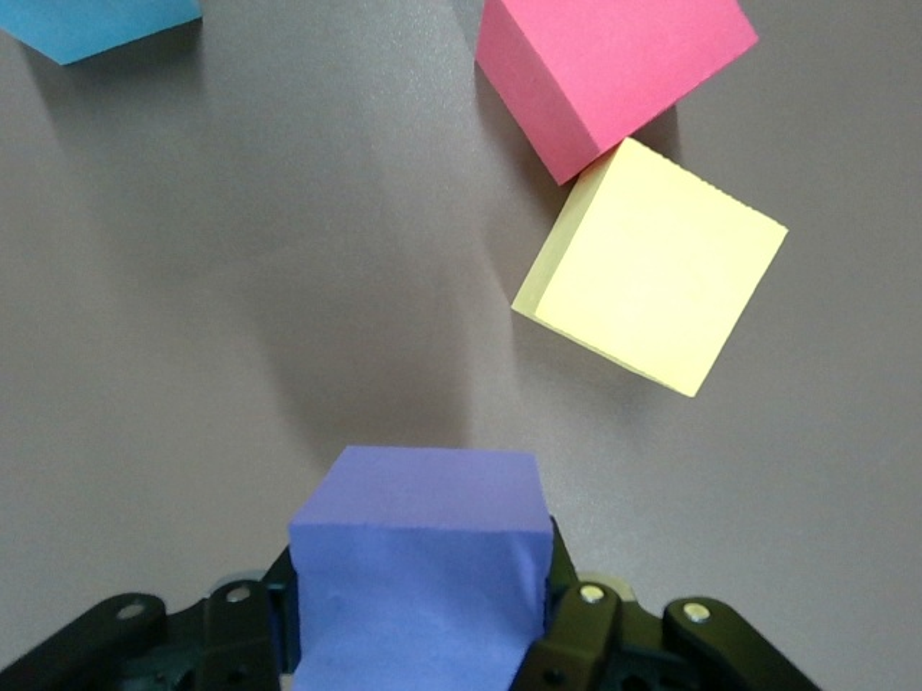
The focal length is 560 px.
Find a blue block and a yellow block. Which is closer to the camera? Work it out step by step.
Blue block: pixel (424, 546), depth ~ 12.3 cm
Yellow block: pixel (651, 262), depth ~ 17.7 cm
Depths: 12.3 < 17.7
Closer: blue block
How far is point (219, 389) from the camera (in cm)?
23.3
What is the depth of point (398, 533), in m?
0.12
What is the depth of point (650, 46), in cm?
16.9
